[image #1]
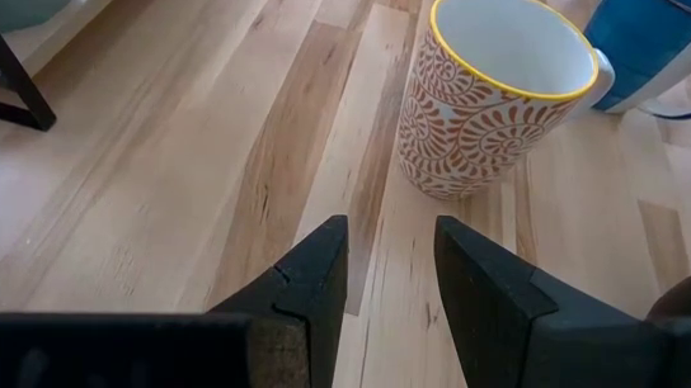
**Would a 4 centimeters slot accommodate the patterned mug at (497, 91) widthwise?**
no

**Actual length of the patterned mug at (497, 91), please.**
11.9 centimeters.

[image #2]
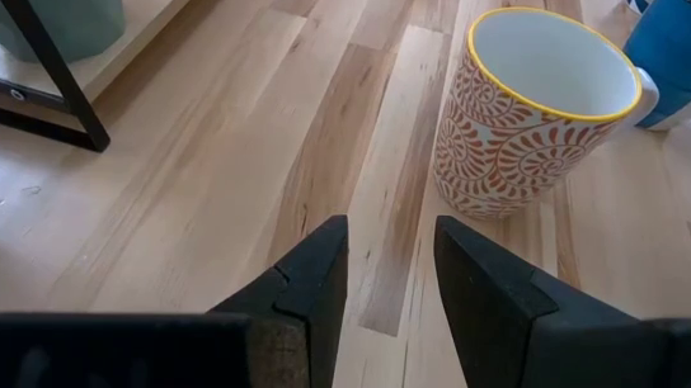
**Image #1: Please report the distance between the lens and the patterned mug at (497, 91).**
Maybe 17.9 centimeters.

